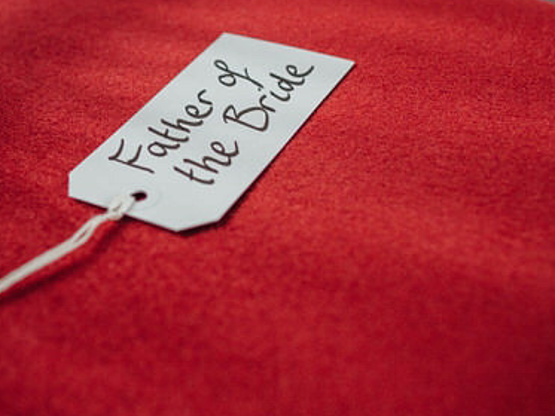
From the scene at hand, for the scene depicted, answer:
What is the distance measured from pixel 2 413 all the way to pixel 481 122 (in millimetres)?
212

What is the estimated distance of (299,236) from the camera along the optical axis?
30 cm

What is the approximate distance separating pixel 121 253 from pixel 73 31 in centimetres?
16

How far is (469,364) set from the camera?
26cm

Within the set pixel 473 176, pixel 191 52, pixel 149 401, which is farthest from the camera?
pixel 191 52

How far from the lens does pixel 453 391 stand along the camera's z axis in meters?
0.25

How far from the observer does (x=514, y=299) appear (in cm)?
28

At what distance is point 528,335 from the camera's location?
27cm

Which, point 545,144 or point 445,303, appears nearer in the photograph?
point 445,303

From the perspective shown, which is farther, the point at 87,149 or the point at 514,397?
the point at 87,149

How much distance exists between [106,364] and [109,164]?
96 mm

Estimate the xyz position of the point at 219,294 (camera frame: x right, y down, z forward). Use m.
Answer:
(-0.02, 0.03, 0.28)

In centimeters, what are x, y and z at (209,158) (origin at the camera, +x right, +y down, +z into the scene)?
(-3, -2, 34)

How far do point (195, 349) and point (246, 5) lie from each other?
8.8 inches

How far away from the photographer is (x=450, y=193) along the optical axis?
32cm

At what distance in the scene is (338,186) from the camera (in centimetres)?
32

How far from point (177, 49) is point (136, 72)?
0.03 m

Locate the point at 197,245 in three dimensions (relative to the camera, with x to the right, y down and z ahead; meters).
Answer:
(-0.03, 0.01, 0.30)

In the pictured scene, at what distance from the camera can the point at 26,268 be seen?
0.95 feet

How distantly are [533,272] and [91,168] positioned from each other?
0.54 ft

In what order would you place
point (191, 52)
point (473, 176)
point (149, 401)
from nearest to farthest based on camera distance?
point (149, 401) < point (473, 176) < point (191, 52)

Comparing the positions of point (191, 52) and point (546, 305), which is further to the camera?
point (191, 52)

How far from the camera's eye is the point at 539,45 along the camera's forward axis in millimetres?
400
